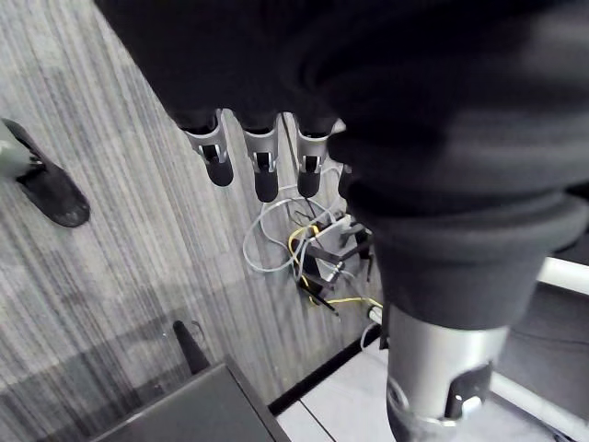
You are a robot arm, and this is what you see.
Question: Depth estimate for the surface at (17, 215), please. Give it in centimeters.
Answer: about 44.3 centimeters

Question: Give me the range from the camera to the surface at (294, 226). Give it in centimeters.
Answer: about 75.3 centimeters

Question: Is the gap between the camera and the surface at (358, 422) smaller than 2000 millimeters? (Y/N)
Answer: Y

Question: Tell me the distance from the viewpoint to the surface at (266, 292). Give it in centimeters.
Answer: about 74.8 centimeters

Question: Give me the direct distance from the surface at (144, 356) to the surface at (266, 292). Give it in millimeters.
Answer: about 307 millimeters

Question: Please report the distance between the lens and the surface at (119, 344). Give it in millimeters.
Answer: about 570 millimeters

